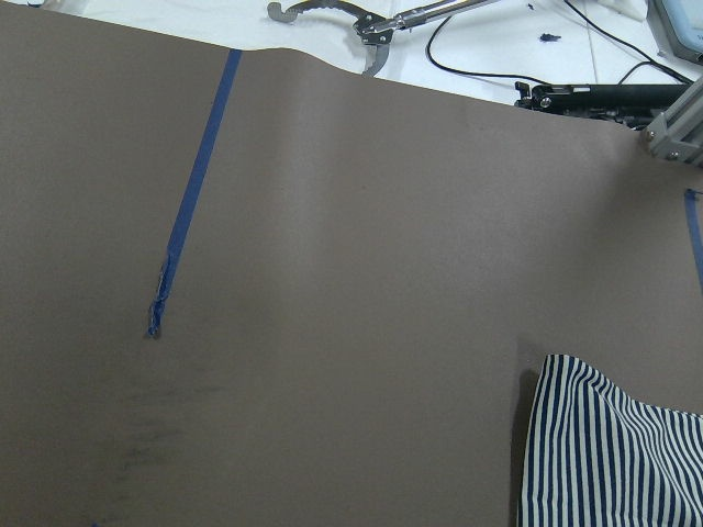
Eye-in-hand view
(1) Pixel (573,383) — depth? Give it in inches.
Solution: Close to 13.2 in.
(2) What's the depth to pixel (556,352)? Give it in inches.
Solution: I'd estimate 13.9 in.
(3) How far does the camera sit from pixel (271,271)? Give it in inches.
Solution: Its depth is about 13.6 in.
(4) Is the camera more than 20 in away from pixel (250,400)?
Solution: no
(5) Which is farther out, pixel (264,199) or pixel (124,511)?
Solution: It would be pixel (264,199).
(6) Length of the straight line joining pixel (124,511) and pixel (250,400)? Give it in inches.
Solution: My estimate is 3.4 in.
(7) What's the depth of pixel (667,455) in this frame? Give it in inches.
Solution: I'd say 13.0 in.
